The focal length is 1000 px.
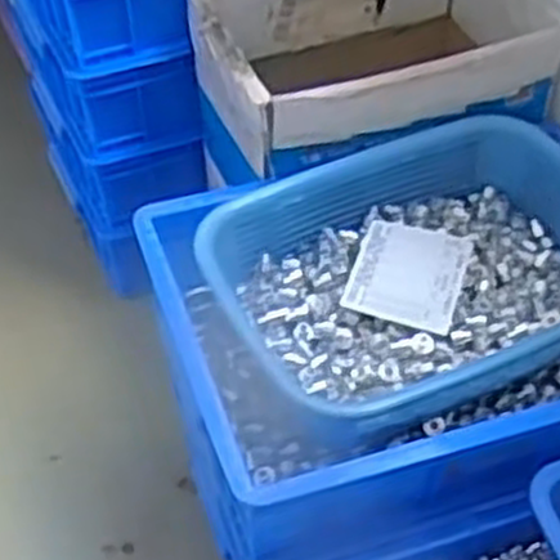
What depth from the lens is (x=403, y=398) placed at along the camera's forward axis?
0.744m

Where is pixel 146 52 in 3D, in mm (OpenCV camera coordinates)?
(-127, -215, 1009)

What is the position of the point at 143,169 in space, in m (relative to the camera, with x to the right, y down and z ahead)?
(-0.140, -0.112, 1.075)

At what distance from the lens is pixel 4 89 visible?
1505mm

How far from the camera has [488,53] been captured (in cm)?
89.4

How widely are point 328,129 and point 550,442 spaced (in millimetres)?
326

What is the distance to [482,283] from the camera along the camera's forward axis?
2.775 feet

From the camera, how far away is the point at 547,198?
0.903 metres

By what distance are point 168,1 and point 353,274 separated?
1.089ft

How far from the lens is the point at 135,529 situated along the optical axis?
1.008m

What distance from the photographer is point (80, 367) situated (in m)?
1.148

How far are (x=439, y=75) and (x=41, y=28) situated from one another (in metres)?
0.412

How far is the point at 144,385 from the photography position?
3.712 ft

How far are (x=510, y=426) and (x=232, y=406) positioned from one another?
22.4cm

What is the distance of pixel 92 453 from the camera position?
1.061 metres

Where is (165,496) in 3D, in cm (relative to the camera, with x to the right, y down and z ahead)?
(-12.0, 22.7, 103.8)
